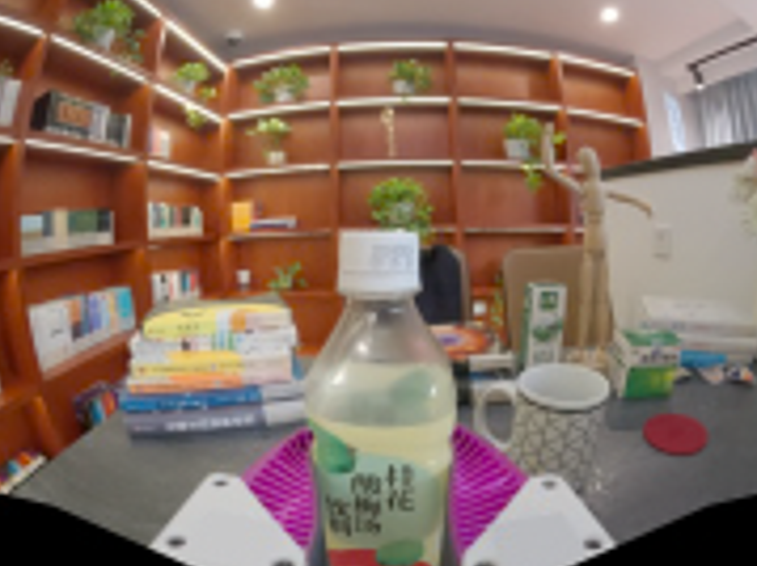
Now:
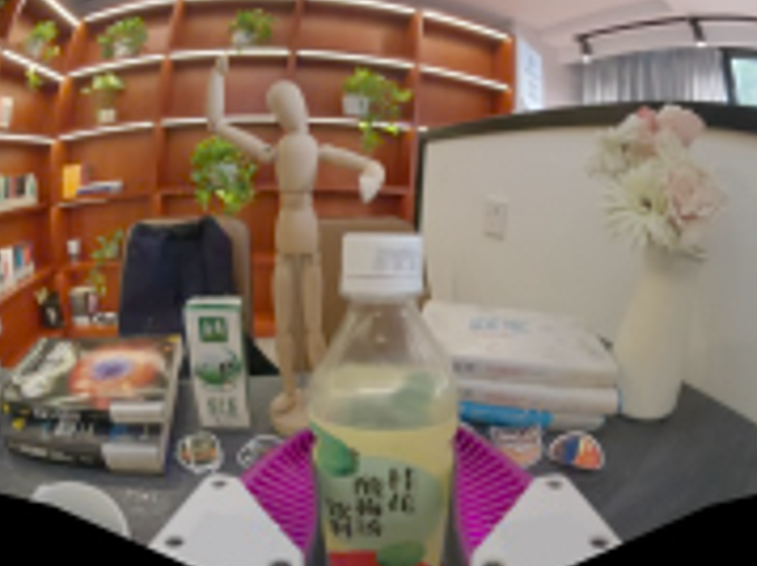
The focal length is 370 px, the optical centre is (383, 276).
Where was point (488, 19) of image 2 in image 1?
[613, 57]
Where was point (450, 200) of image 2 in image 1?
[623, 230]
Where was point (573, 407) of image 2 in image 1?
[735, 349]
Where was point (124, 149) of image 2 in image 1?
[298, 189]
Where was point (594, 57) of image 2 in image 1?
[706, 84]
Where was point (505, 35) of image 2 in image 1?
[631, 72]
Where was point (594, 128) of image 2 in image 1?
[729, 165]
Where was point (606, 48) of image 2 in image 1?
[713, 74]
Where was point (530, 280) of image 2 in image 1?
[693, 290]
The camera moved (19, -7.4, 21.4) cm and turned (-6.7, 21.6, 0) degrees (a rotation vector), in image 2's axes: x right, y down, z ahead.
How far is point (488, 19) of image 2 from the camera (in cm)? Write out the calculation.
Match in image 1: (613, 57)
Lens distortion: too large to triangulate
Depth ≈ 225.9 cm
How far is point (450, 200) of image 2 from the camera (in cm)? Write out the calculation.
Match in image 1: (623, 230)
Lens distortion: too large to triangulate
Depth ≈ 110.7 cm
